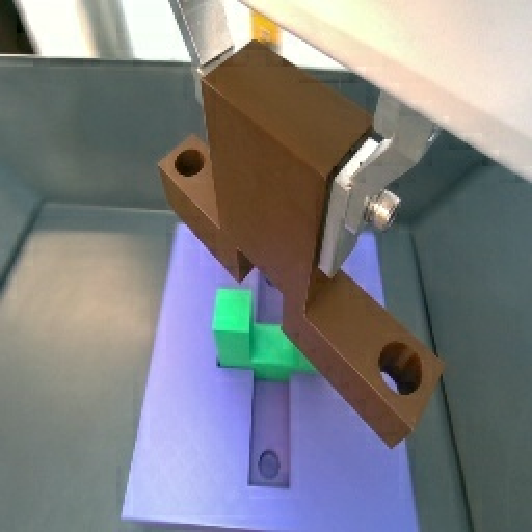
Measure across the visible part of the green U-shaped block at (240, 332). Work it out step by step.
Actual size ≈ 8.9 cm
Opposite edges: (216, 303), (277, 378)
Size in pixels = √((277 − 216)² + (378 − 303)²) = 97 px
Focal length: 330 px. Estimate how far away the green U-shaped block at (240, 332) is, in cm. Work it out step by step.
Depth = focal length × actual size ÷ size in pixels = 330 × 8.9 ÷ 97 = 30.3 cm
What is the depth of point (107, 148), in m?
0.410
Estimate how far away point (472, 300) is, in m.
0.343
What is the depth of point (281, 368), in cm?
30.1
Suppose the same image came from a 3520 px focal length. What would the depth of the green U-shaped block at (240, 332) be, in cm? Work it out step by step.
Depth = focal length × actual size ÷ size in pixels = 3520 × 8.9 ÷ 97 = 323.0 cm
